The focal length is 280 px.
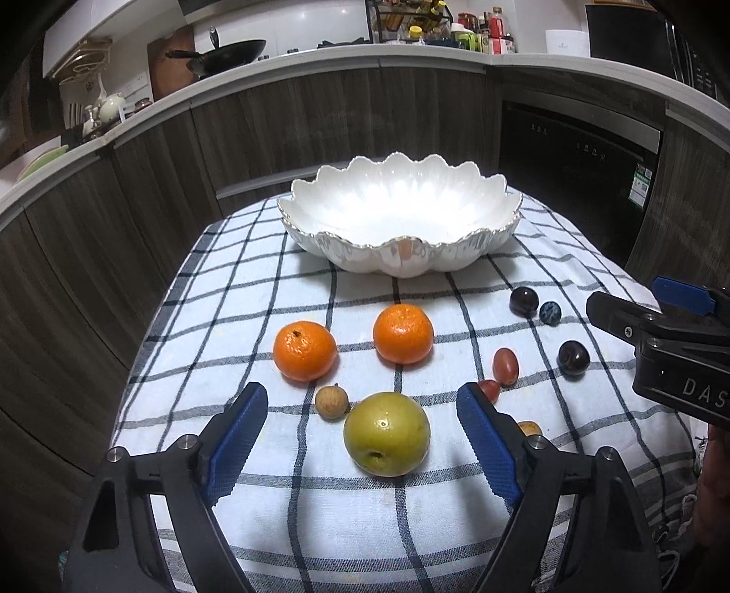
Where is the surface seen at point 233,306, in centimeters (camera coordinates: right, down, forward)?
(-13.4, -0.5, 27.4)

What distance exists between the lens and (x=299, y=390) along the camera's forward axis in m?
0.198

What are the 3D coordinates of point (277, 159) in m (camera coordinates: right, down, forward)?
(-0.265, -0.480, 0.769)

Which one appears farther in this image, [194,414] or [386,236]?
[386,236]

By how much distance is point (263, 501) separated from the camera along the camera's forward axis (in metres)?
0.137

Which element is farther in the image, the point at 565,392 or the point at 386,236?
the point at 386,236

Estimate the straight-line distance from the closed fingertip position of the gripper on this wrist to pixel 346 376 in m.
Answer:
0.075

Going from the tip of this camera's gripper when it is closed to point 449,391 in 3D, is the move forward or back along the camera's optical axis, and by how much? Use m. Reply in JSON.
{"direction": "forward", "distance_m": 0.054}

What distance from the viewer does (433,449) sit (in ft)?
0.512

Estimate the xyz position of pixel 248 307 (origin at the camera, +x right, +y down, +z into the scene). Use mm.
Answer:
(-114, -3, 270)

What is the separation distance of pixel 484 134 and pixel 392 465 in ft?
3.371

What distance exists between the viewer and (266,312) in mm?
263

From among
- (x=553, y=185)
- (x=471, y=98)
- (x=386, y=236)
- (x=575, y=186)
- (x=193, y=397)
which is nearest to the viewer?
(x=193, y=397)

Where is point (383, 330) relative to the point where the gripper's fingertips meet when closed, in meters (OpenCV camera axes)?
(0.016, -0.021, 0.065)

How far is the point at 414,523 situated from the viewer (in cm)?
12.2

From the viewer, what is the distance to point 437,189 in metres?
0.385

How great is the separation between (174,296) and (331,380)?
0.777ft

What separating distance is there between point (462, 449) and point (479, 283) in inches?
6.71

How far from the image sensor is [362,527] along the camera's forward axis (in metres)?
0.123

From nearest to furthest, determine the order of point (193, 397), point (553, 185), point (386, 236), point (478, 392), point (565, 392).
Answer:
point (478, 392)
point (565, 392)
point (193, 397)
point (386, 236)
point (553, 185)

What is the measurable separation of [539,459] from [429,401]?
0.403 ft

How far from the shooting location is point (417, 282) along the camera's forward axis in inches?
10.87

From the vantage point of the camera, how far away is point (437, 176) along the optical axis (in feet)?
1.259

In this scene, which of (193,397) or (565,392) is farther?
(193,397)

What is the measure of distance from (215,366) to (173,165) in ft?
2.861

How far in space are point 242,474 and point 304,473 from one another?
0.043 m

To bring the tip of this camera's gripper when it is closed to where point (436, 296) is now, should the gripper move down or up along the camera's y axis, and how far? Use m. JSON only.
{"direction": "up", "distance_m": 0.048}
